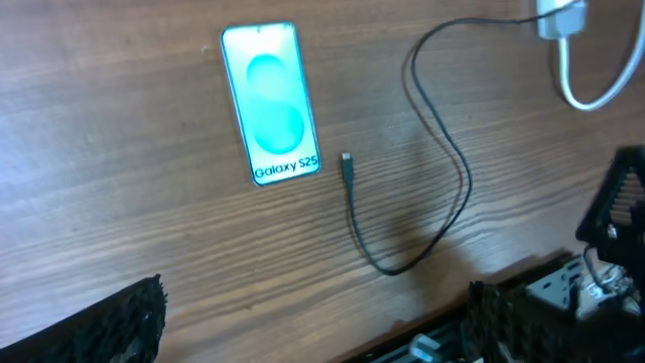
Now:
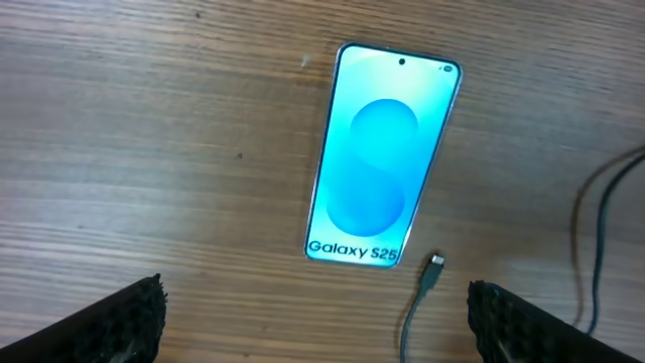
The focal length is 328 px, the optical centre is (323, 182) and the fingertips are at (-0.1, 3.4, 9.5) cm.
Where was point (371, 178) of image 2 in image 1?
[274, 109]
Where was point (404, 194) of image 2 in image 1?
[299, 112]
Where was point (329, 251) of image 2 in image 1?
[270, 174]
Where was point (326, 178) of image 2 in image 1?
[246, 120]
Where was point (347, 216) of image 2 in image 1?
[271, 141]
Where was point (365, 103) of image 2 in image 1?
[248, 61]
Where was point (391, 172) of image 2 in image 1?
[284, 101]
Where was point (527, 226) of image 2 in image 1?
[387, 113]
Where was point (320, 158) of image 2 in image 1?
[237, 108]
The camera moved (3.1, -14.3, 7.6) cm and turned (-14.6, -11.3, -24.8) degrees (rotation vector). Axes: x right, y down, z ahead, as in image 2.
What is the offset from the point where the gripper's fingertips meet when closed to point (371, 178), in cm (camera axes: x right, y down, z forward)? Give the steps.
In image 1: (274, 109)
Lens distortion: small
Without the rotation = (274, 109) rotated by (14.6, 11.3, 24.8) degrees = (394, 15)
Shift in y = 15 - 178 = -163 px
Pixels from centre = 15 - 182 = -167 px
Depth = (focal length × move down - pixels from centre × move ahead) / shift = (328 × (-14.3) - (-167) × 7.6) / (-163) = (-4690.4 - (-1269.2)) / (-163) = -3421.2 / (-163) = 21.0 cm
Right of the camera = (x - centre x) × depth / focal length = (371 - 323) × 21.0 / 328 = 3.1 cm
Down from the camera = (y - centre y) × depth / focal length = (178 - 182) × 21.0 / 328 = -0.3 cm
Offset = (right, down, depth) - fingertips = (3.1, -0.3, 21.0) - (-0.1, 3.4, 9.5) = (3.2, -3.7, 11.5) cm
Is that point where the fingertips would close? no
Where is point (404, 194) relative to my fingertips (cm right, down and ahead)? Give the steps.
In image 1: (299, 112)
Lens distortion: small
Without the rotation = (299, 112) rotated by (14.6, 11.3, 24.8) degrees = (418, 29)
Shift in y = 29 - 194 = -165 px
Pixels from centre = 29 - 182 = -153 px
Depth = (focal length × move down - pixels from centre × move ahead) / shift = (328 × (-14.3) - (-153) × 7.6) / (-165) = (-4690.4 - (-1162.8)) / (-165) = -3527.6 / (-165) = 21.4 cm
Right of the camera = (x - centre x) × depth / focal length = (404 - 323) × 21.4 / 328 = 5.3 cm
Down from the camera = (y - centre y) × depth / focal length = (194 - 182) × 21.4 / 328 = 0.8 cm
Offset = (right, down, depth) - fingertips = (5.3, 0.8, 21.4) - (-0.1, 3.4, 9.5) = (5.4, -2.6, 11.9) cm
Is that point where the fingertips would close? no
